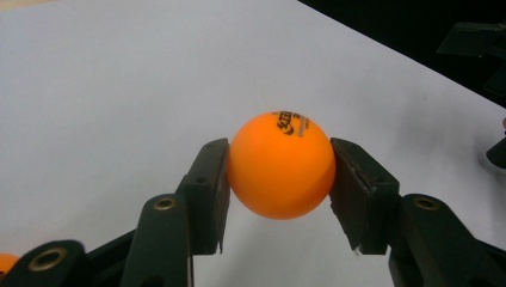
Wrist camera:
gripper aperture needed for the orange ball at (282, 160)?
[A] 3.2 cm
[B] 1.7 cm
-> A
